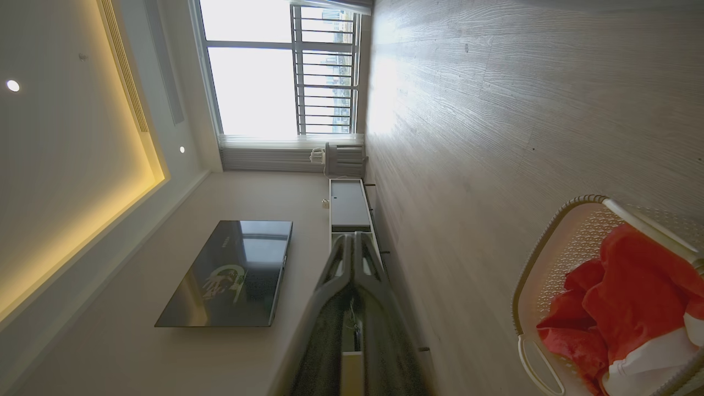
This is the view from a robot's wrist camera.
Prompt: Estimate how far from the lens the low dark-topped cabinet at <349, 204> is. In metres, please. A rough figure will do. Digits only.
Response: 2.4

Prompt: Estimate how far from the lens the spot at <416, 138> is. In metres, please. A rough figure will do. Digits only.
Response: 1.6

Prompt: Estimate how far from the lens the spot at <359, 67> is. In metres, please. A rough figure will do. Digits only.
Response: 3.5

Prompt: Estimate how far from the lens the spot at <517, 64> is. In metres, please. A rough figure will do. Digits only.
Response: 0.7

